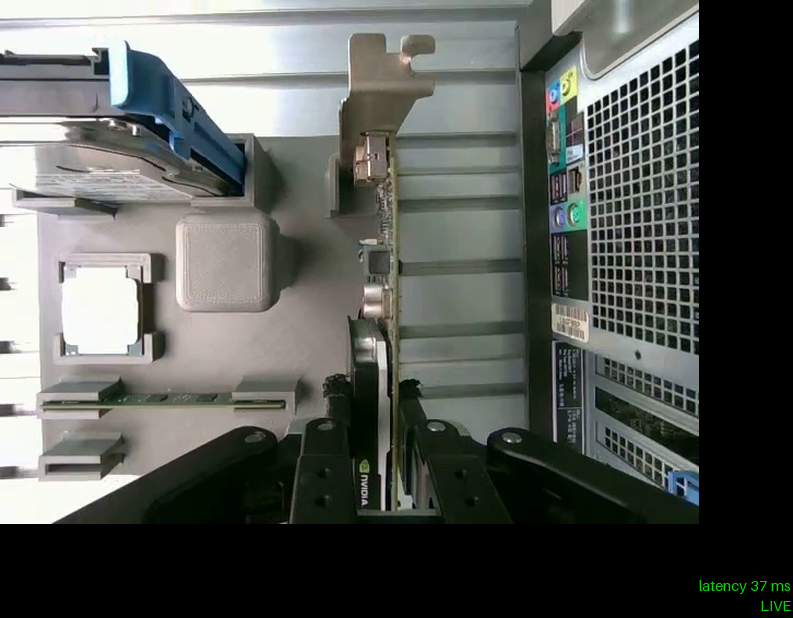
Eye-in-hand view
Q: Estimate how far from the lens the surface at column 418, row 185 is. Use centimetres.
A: 26.9 cm.
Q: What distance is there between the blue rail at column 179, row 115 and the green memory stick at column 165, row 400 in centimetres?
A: 18.1 cm.
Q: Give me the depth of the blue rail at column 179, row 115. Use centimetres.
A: 13.0 cm.
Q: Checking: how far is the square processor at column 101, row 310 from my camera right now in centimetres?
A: 24.5 cm.
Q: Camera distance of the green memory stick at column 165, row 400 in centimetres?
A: 25.0 cm.
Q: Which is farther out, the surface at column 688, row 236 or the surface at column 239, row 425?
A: The surface at column 239, row 425.
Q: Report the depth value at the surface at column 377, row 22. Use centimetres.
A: 26.5 cm.
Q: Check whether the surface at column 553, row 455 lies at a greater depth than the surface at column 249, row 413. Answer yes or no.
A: No.
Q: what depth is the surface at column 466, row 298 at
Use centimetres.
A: 27.0 cm.
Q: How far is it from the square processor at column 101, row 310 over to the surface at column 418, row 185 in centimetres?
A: 20.2 cm.
